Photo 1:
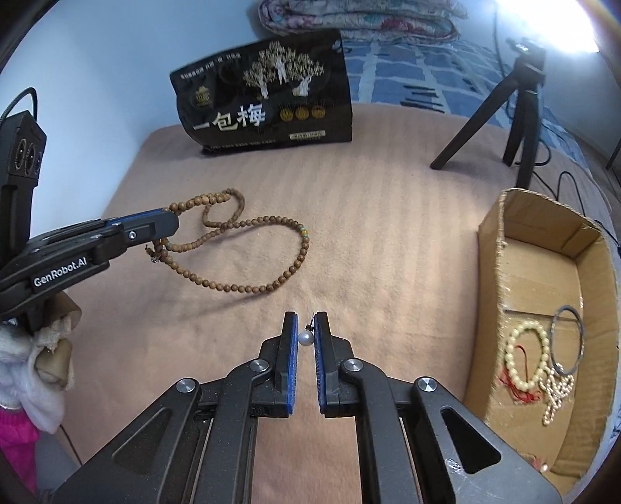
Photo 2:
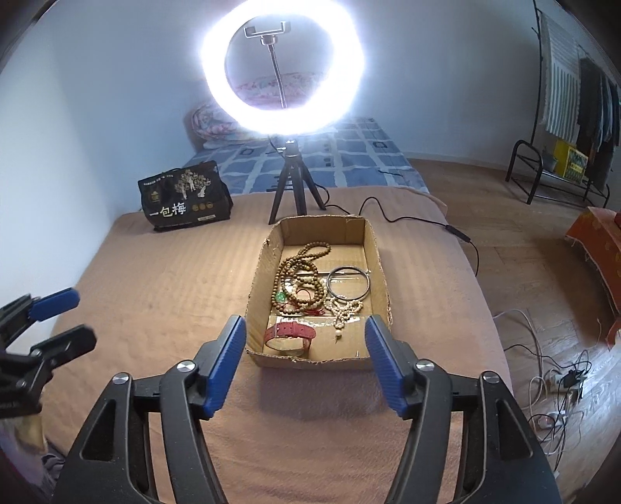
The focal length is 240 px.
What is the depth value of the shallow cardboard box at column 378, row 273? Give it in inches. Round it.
13
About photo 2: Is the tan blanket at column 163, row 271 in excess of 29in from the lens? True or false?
false
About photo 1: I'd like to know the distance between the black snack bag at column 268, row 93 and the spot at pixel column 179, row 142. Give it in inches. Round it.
10
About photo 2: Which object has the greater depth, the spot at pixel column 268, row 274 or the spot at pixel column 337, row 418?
spot at pixel column 268, row 274
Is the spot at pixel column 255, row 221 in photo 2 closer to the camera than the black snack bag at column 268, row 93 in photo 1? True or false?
false
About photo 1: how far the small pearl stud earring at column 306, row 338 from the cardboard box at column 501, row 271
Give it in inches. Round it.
5
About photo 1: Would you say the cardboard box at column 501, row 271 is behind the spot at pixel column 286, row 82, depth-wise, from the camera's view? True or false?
false
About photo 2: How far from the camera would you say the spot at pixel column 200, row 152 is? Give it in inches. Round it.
44
